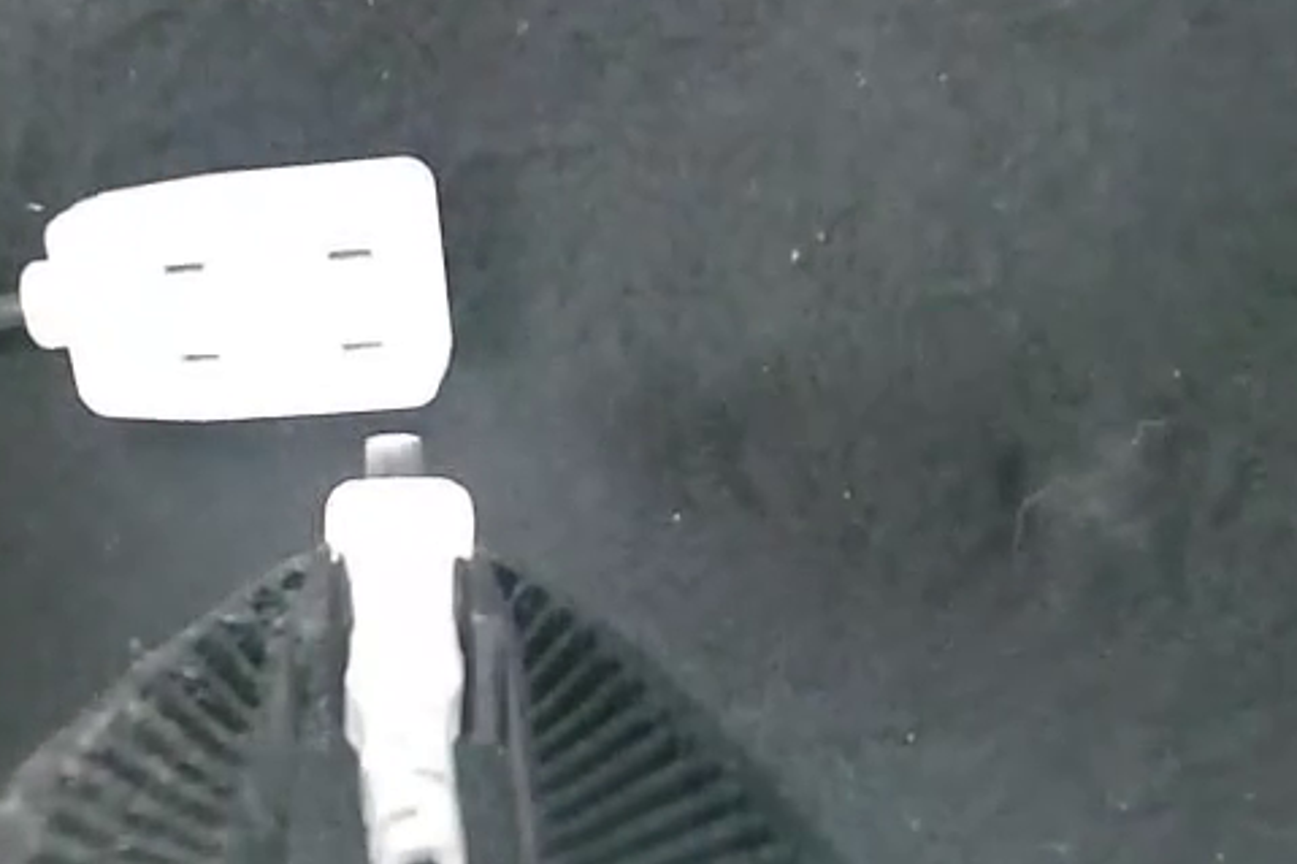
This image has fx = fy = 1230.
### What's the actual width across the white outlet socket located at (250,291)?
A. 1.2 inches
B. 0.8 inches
A

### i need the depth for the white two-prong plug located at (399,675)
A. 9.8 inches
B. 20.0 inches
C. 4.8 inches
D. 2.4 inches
C

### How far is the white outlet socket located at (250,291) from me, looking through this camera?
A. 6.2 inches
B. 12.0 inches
A

